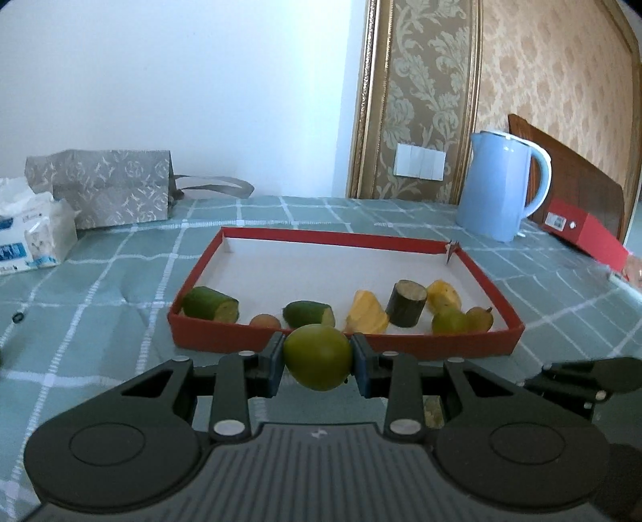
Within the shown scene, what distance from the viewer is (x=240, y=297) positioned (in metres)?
0.295

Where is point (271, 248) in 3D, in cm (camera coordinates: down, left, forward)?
(-2.4, 5.9, 38.3)

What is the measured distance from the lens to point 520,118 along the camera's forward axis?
834 millimetres

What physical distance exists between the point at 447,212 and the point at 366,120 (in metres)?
0.304

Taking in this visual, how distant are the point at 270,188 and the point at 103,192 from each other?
0.468m

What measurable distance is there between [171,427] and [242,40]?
0.821 metres

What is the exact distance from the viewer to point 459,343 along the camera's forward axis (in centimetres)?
22.9

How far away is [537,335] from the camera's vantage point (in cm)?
27.9

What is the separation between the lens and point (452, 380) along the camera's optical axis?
79 millimetres

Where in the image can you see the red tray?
(401,345)

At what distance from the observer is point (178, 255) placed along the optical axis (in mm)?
362

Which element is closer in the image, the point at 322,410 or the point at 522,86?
the point at 322,410

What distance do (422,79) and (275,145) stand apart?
1.479 feet

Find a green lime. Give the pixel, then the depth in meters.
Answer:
[317, 357], 0.126 meters

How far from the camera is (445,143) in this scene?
0.781 meters

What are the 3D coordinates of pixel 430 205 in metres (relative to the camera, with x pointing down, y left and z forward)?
(-0.160, -0.289, 0.724)

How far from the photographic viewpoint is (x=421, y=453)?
0.051 meters

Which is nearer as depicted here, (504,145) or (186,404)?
(186,404)

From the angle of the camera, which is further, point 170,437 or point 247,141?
point 247,141
